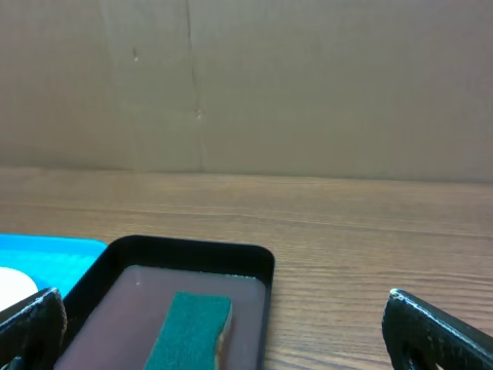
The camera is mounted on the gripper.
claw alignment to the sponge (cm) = left 2.4, then down 15.2
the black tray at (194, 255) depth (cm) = 37.6
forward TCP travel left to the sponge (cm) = 13.3
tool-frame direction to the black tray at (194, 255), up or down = down
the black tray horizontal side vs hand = left
